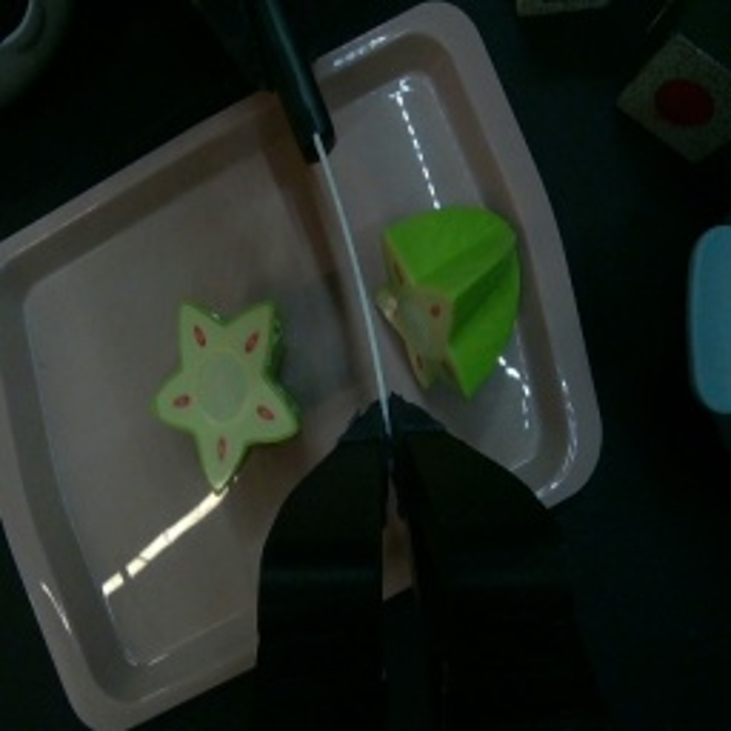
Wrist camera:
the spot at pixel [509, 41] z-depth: 0.174 m.
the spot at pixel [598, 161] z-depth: 0.170 m.
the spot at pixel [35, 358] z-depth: 0.172 m.
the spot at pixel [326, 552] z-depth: 0.073 m.
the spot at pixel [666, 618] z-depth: 0.161 m.
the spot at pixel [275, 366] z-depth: 0.152 m.
